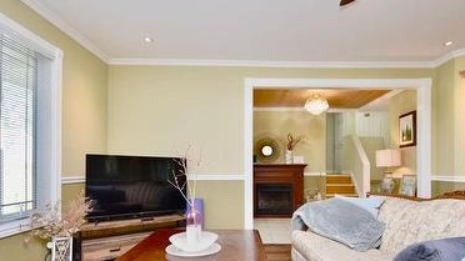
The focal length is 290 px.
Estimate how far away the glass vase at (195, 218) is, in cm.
185.9
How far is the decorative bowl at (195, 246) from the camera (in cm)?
187.2
